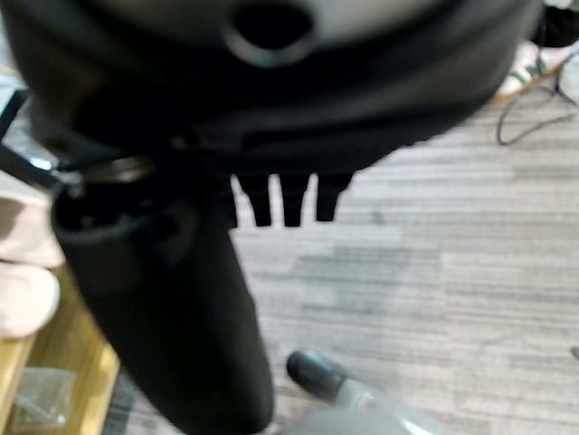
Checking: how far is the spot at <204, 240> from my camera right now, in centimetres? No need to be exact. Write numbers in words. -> eight centimetres
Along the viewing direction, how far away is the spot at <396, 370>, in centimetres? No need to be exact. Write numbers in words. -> fifty-one centimetres
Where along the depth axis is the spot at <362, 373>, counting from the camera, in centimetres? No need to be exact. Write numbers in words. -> fifty-two centimetres
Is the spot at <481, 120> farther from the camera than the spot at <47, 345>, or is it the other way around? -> the spot at <481, 120>
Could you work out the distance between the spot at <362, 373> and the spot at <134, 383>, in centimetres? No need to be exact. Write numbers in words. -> fifty-two centimetres
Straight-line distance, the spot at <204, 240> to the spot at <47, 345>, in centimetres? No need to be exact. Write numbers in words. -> seventy-two centimetres
